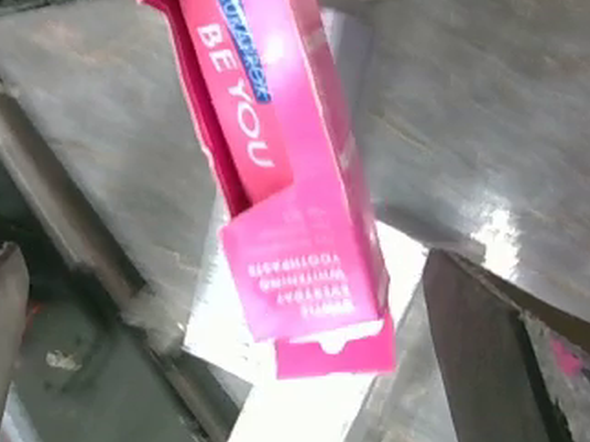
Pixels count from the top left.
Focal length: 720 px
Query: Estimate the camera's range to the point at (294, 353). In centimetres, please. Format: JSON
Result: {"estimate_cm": 20.6}
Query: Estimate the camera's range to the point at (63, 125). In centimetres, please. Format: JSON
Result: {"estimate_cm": 46.3}
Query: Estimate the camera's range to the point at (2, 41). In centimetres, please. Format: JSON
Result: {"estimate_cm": 50.8}
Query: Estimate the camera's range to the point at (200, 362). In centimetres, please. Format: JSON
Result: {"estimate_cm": 39.1}
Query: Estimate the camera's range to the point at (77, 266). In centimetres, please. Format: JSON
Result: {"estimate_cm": 44.4}
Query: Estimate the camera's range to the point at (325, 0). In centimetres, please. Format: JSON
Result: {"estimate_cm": 35.4}
